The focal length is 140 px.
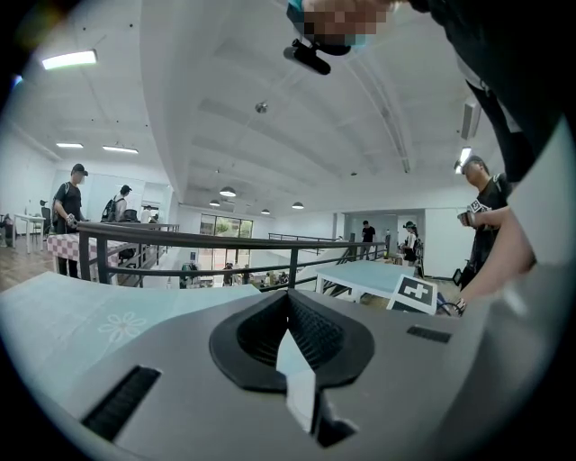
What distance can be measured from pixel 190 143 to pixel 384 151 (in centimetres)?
569.6

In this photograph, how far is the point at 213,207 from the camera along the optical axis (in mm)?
6012

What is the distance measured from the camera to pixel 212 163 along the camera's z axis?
14.475 ft

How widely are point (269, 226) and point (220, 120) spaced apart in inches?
186.26

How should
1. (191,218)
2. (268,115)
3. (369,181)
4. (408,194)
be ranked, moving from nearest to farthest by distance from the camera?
(268,115) → (408,194) → (369,181) → (191,218)

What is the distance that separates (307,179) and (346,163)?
1.917 meters

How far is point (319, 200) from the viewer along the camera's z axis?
19.657ft

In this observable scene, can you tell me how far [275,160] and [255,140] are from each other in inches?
44.86

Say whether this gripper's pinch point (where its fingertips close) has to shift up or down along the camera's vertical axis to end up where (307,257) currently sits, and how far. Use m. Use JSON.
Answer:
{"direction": "down", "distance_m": 1.461}

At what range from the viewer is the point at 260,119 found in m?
2.686

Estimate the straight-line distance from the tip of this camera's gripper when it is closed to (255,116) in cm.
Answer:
364.6

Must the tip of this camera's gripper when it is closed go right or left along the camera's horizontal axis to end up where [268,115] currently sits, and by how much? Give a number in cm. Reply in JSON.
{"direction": "left", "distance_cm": 39.5}

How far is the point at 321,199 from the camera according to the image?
234.01 inches

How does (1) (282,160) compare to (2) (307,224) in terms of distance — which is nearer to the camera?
(1) (282,160)

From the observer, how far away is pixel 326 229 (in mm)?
5688

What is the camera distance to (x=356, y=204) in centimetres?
489.8

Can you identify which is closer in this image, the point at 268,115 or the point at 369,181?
the point at 268,115

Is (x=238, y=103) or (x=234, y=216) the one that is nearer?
(x=238, y=103)

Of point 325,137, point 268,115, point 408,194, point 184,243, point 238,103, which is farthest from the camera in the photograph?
point 408,194

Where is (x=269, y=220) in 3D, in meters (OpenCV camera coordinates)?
(-0.788, -0.267, 6.557)

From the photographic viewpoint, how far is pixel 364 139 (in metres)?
2.909

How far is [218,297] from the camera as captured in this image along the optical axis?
1.749 ft

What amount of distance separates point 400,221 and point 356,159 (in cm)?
301.1

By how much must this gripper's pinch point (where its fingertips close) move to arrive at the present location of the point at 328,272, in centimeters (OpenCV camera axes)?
(40.4, 39.3, 110.9)

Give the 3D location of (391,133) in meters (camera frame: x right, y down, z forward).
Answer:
(2.284, -1.996, 2.156)

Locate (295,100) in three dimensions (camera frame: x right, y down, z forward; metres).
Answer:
(0.198, -2.482, 2.111)

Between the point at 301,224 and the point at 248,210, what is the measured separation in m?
2.656
